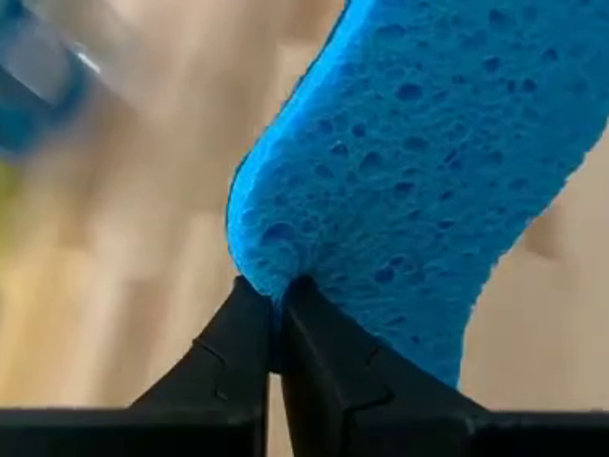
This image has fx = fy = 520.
Operator: From the viewpoint of this shot, is pixel (365, 396) under 3 inches away? True or false?
Robot: True.
Operator: Give me the depth of pixel (149, 23). Use a full sentence.
Robot: The image puts pixel (149, 23) at a depth of 18.3 inches.
Operator: Can you tell how far pixel (92, 325) is from the camera? Use a full sentence.
Robot: Pixel (92, 325) is at a depth of 13.8 inches.
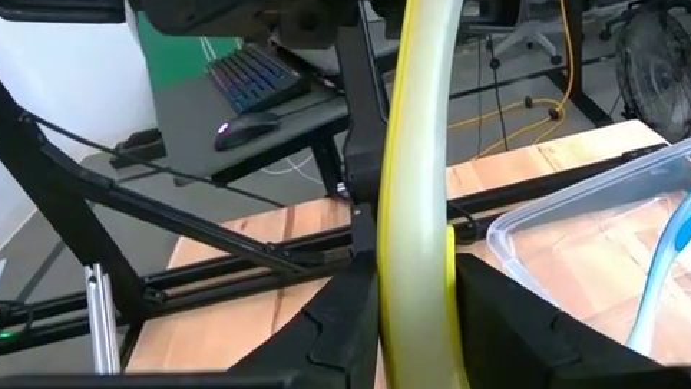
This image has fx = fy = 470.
Operator: From the viewpoint of this shot, is pixel (101, 306) under 14 inches away? True or false?
Robot: False.
Operator: Give me the depth of pixel (138, 203). Use a full sentence.
Robot: The image puts pixel (138, 203) at a depth of 21.7 inches.
Operator: Can you tell how far pixel (192, 150) is from the camera? Use a full sentence.
Robot: Pixel (192, 150) is at a depth of 35.4 inches.
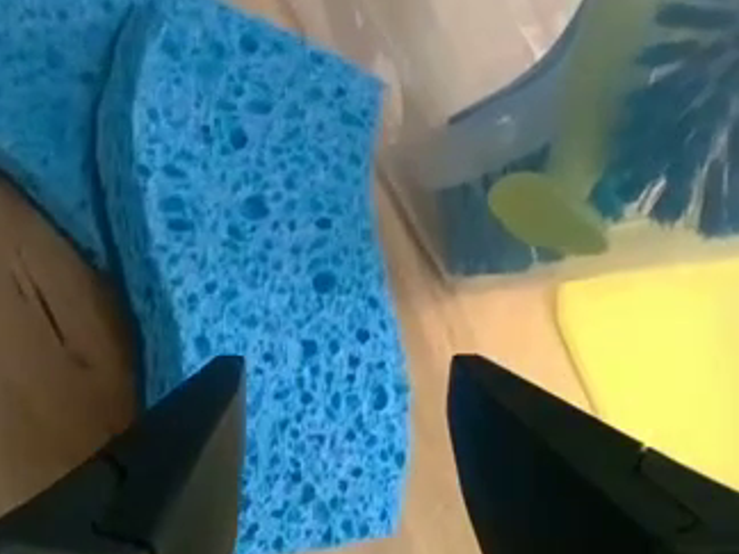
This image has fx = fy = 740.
Operator: From the viewpoint of this shot, is pixel (379, 158) under 10 inches away? True or false?
Robot: True.
Operator: Give me the depth of pixel (710, 251). Use a full sentence.
Robot: The image puts pixel (710, 251) at a depth of 6.8 inches.
Operator: Can you tell how far pixel (486, 427) is from the camera? Use a full sentence.
Robot: Pixel (486, 427) is at a depth of 3.6 inches.
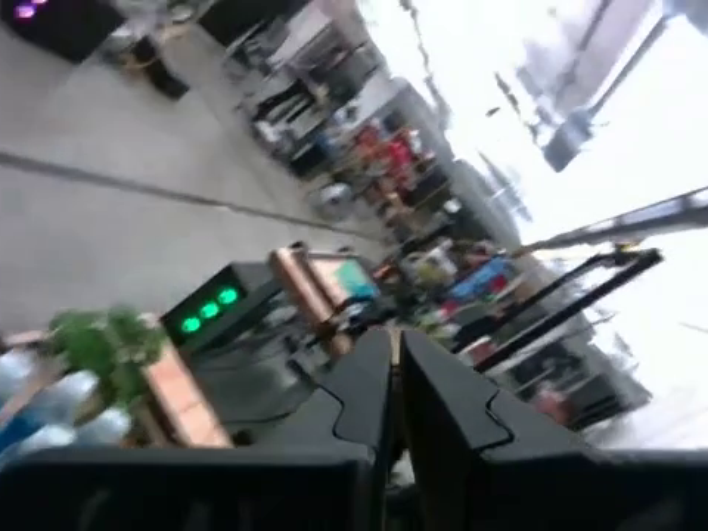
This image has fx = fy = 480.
Operator: From the viewpoint of this shot, is pixel (354, 432) under 1.6 inches away? True or false?
Robot: False.
Operator: Give me the depth of pixel (21, 250). Use a full sentence.
Robot: The image puts pixel (21, 250) at a depth of 74.7 inches.
Operator: Can you tell how far pixel (561, 227) is from the camera? Use a full sentence.
Robot: Pixel (561, 227) is at a depth of 199.2 inches.
